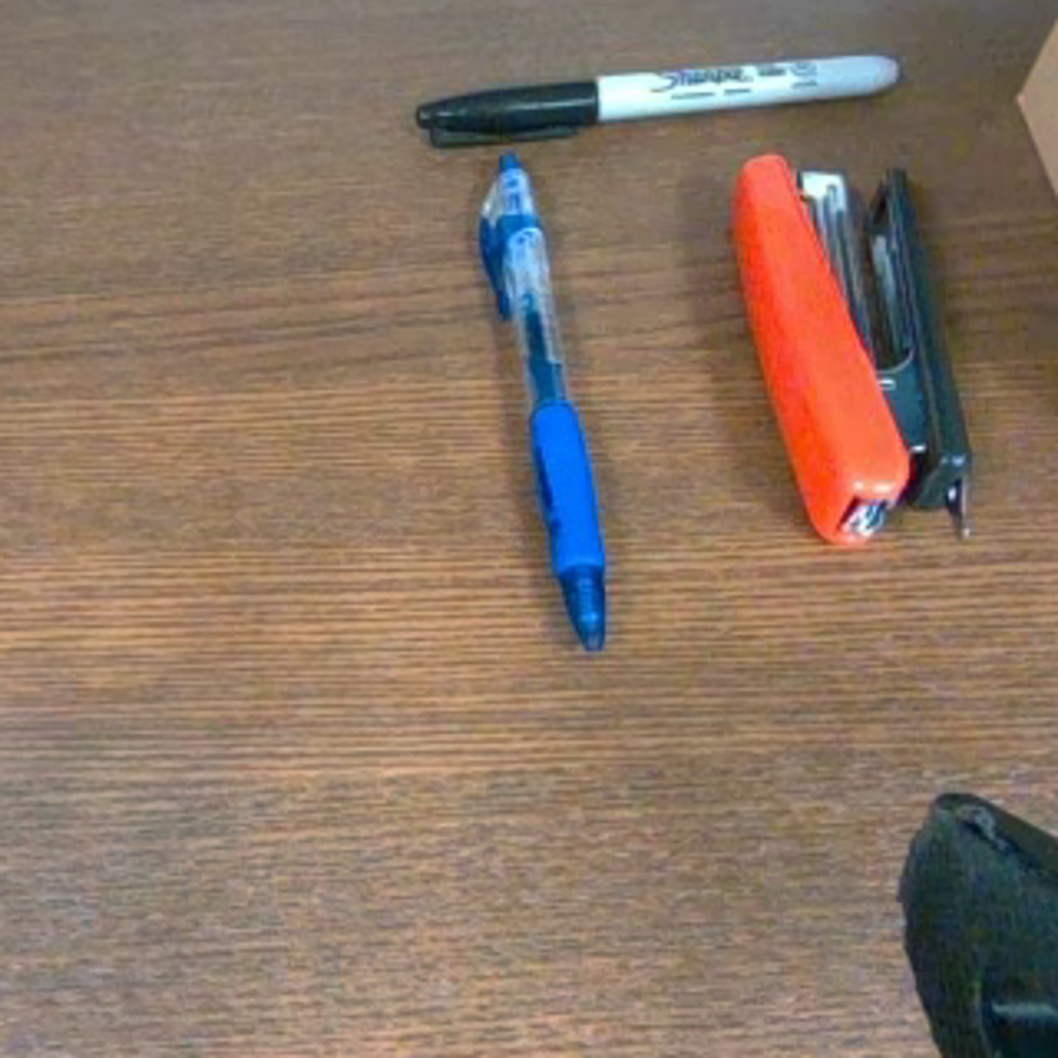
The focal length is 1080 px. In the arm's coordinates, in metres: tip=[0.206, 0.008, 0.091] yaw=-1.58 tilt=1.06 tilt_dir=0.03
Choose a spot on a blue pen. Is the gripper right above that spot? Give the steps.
Blue pen: at (514, 246)
Where the gripper would land: (427, 1020)
Offset right in the image ≈ 0.023 m
Offset up in the image ≈ 0.174 m
Image right, in the arm's axes = (cos(yaw), sin(yaw)) = (cos(-1.58), sin(-1.58)) = (-0.009, -1.000)
Image up, in the arm's axes = (-sin(yaw), cos(yaw)) = (1.000, -0.009)
Move = offset right × image right + offset up × image up = 0.023 × (-0.009, -1.000) + 0.174 × (1.000, -0.009) = (0.174, -0.025) m
New position = tip + move = (0.206, 0.008) + (0.174, -0.025) = (0.380, -0.017) m
Length of the move = √(0.174² + (-0.025)²) = 0.176 m
Lined up (within 0.02 m)? 0.176 ≥ 0.02, so no
